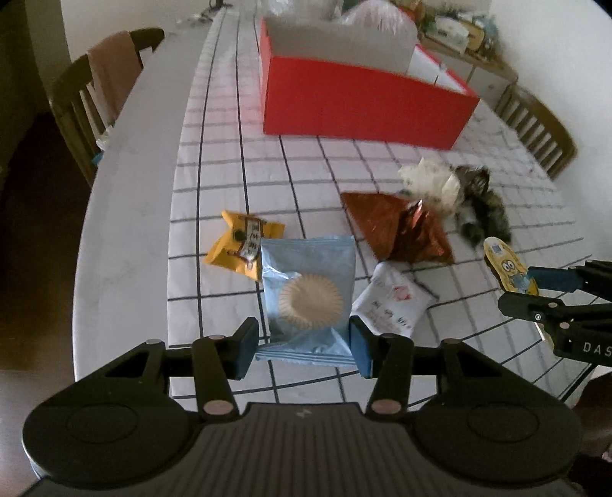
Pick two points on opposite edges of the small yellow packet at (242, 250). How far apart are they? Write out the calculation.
Physical size ≈ 4.8 cm
Edge pixels: (235, 272), (254, 216)
Size in pixels = √((254 - 235)² + (272 - 216)²) = 59 px
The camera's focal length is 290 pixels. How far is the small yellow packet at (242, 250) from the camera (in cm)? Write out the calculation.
Distance = focal length · physical size / size in pixels = 290 · 4.8 / 59 = 23.6 cm
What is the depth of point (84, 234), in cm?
22.3
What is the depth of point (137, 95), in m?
0.358
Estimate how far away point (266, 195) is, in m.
0.274
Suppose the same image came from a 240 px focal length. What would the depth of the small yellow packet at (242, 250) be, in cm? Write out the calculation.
Distance = focal length · physical size / size in pixels = 240 · 4.8 / 59 = 19.5 cm
